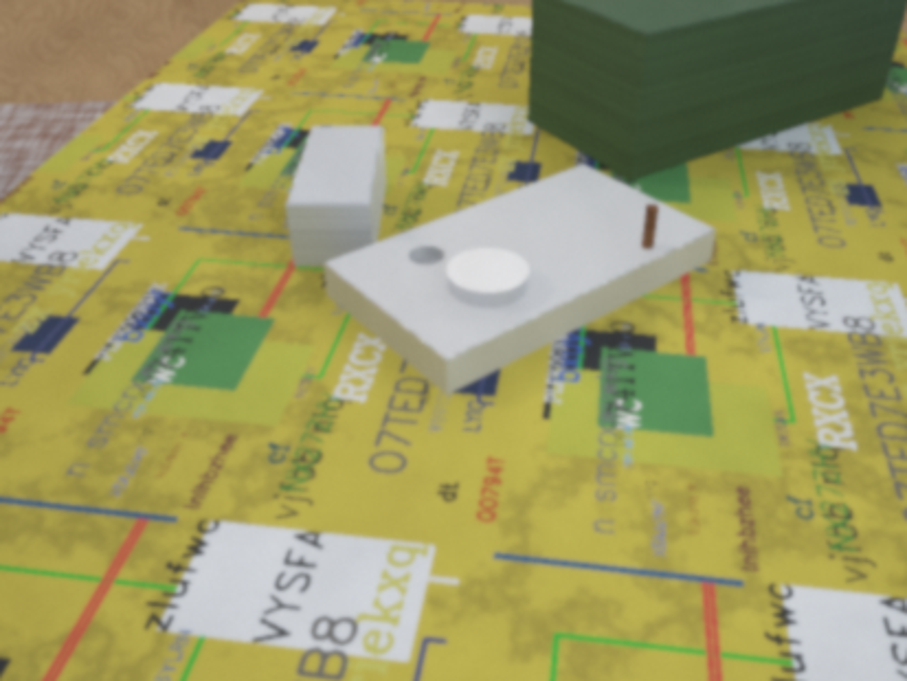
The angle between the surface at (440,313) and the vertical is 90 degrees.
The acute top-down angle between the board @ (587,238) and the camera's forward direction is 53 degrees.
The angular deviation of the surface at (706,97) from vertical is 0 degrees.
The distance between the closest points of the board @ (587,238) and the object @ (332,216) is 6 millimetres.
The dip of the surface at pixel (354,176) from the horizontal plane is 0 degrees.
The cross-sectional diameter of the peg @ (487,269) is 29 millimetres.
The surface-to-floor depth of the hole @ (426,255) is 5 millimetres.
